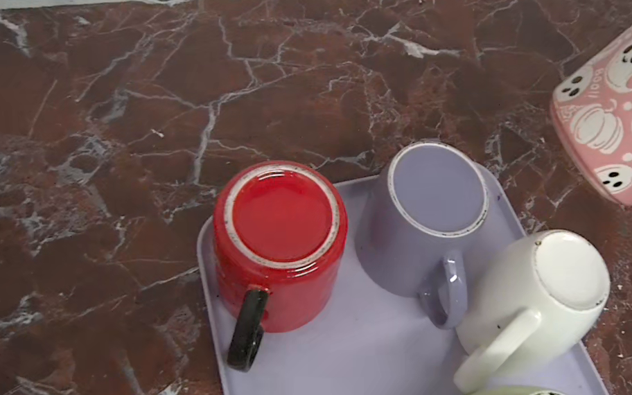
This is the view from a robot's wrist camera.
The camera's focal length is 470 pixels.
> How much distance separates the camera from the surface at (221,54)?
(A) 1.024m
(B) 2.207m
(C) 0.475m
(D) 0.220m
(C) 0.475m
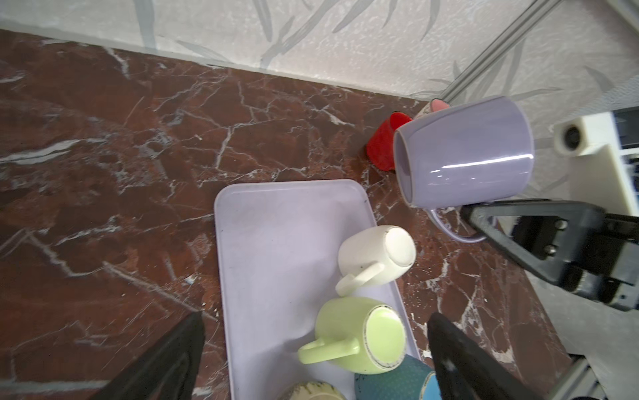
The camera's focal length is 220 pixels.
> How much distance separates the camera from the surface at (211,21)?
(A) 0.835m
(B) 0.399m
(B) 0.399m
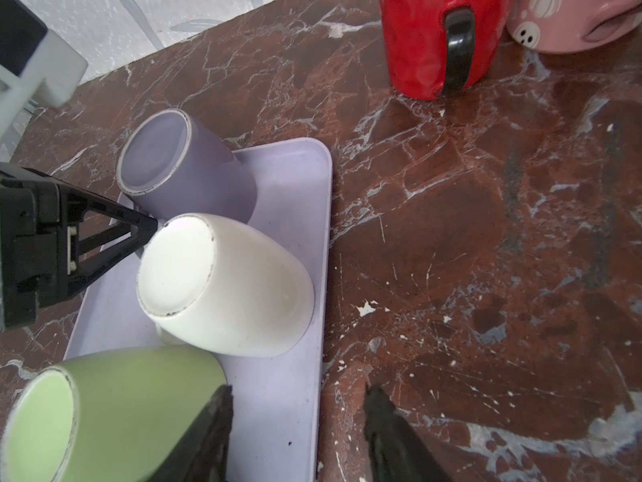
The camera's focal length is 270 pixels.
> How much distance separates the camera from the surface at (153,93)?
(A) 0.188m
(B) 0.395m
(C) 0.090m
(B) 0.395m
